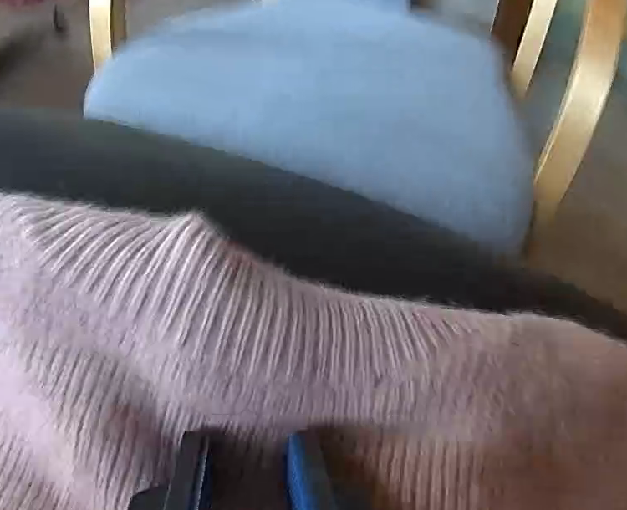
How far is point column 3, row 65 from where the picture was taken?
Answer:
139.8 centimetres, roughly.
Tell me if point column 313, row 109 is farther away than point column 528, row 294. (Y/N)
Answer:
Y
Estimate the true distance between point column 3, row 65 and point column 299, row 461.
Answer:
Roughly 177.5 centimetres in a straight line.
